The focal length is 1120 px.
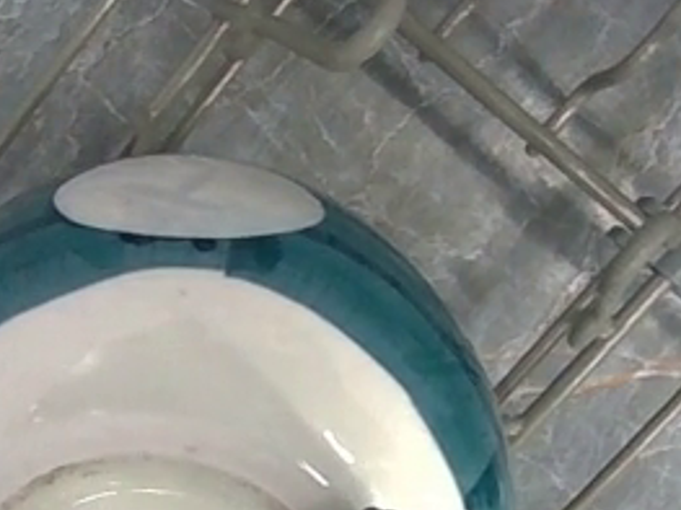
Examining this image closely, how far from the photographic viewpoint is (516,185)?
0.280 meters

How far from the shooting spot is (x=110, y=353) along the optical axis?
14.6 cm

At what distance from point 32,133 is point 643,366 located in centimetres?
15.8

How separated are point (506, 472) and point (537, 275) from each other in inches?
4.34

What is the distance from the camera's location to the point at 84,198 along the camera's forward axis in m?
0.168

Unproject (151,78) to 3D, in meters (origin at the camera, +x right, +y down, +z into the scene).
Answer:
(-0.046, -0.042, 0.269)

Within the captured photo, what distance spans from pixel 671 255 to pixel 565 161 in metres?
0.047

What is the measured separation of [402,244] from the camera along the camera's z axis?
0.279 meters

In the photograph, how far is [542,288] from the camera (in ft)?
0.927

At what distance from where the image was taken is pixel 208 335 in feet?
0.488

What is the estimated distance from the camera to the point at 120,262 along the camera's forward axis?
15.3cm

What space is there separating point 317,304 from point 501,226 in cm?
13.1

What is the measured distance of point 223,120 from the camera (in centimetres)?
27.2

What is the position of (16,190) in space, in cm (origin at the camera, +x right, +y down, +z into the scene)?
(-7.9, -1.6, 26.9)

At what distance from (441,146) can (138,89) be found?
7.3 centimetres

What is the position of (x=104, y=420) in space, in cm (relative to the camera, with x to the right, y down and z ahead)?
(-3.1, 2.2, 14.3)

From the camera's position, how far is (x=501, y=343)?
0.929 ft

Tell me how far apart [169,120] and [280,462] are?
0.464 feet
